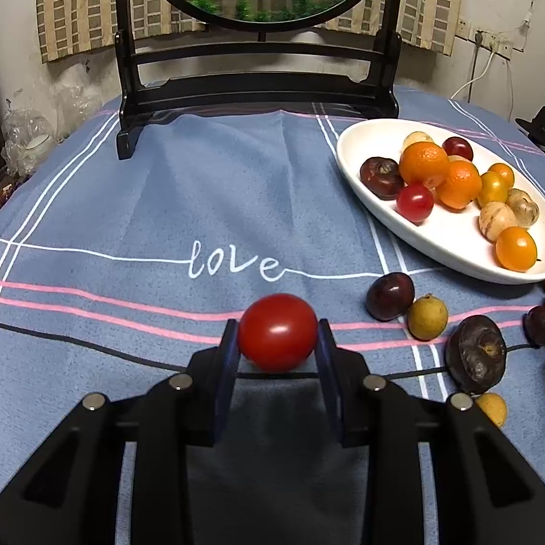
Prompt: Would pushing the small glossy red tomato at [277, 328] away from the yellow fruit at [492, 404] send it rightward in this image?
Response: no

Prompt: Which half of the frame is the worse place to drop a tool that must not touch the yellow fruit at [492, 404], left or right?
Response: right

